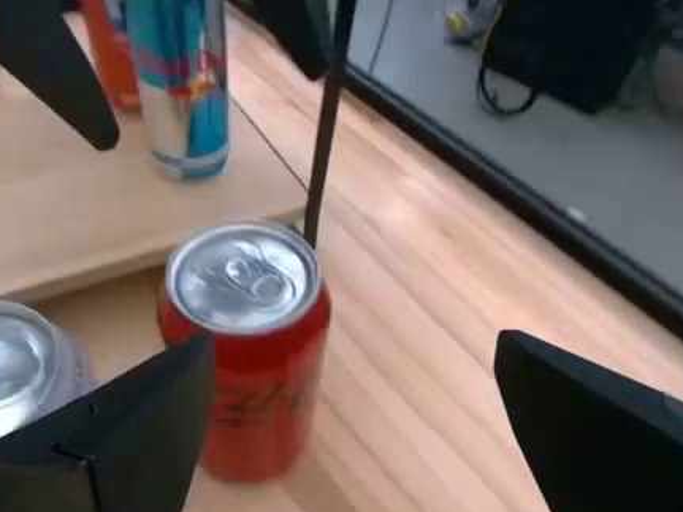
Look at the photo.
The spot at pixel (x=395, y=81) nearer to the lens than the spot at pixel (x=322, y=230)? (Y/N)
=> N.
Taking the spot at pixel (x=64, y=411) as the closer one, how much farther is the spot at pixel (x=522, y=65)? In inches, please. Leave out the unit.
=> 85.2
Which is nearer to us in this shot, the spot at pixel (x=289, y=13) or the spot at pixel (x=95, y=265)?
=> spot at pixel (x=289, y=13)
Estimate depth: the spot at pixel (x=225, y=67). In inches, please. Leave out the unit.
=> 11.6
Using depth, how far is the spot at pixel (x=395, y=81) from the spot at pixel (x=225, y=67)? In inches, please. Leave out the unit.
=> 82.0
